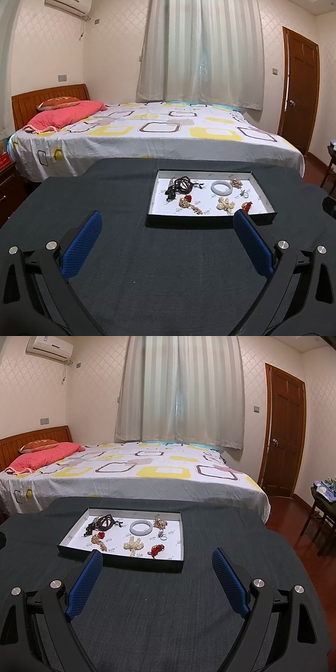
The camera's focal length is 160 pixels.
[request] Camera-to-point [96, 393] range (feet)?
[reply] 5.5
[request] the depth at point [188, 455] (feet)?
[reply] 4.2
[request] what depth is point [195, 515] at
Report lengths in feet.
[reply] 1.9
[request] What's the camera's distance to point [183, 586] (feet)?
[reply] 1.0
[request] What distance is point [271, 487] from the camera at (feet)?
[reply] 6.7
[request] How far off is point [39, 419] from whoever took this picture (feet)?
[reply] 4.3
[request] Give me the range from the camera to point [138, 634]. Report lengths in feet.
[reply] 0.7
[request] how far is it point [195, 515] to point [39, 419]
Report lengths in feet.
[reply] 7.2
